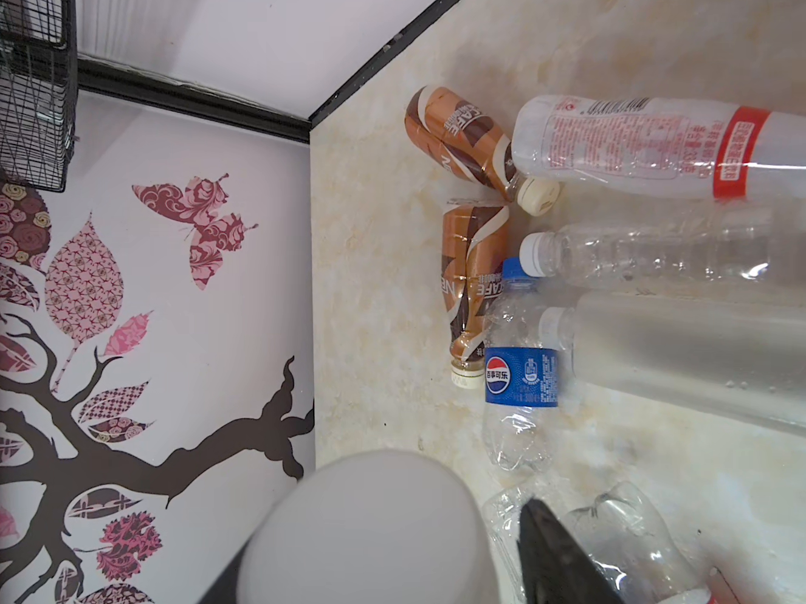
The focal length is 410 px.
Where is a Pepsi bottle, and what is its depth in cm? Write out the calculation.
Location: (517, 360)
Edge pixels: (485, 364), (557, 365)
Apparent size = sqrt((557 - 485)^2 + (365 - 364)^2) = 72 px
Actual size: about 5.4 cm
Depth = focal length * actual size / apparent size = 410 * 5.4 / 72 = 30.8 cm
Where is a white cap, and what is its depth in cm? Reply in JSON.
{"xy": [533, 241], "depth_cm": 31.4}
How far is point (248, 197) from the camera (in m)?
0.72
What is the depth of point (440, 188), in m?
0.46
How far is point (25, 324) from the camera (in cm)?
54.1
